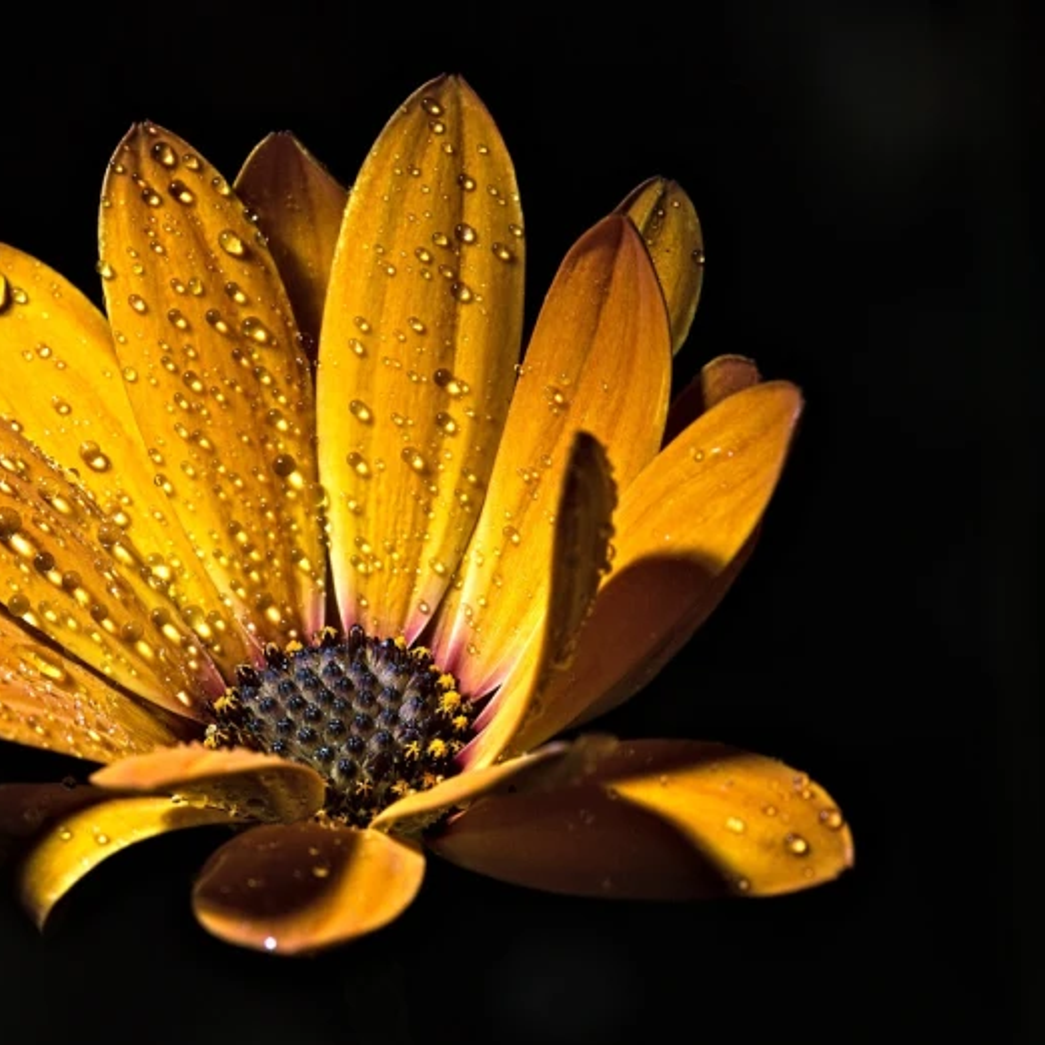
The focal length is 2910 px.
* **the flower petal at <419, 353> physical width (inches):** 0.4
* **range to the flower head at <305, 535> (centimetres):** 15.2
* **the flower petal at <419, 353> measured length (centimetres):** 2.8
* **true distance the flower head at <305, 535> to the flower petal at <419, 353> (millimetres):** 13
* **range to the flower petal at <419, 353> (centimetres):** 14.4
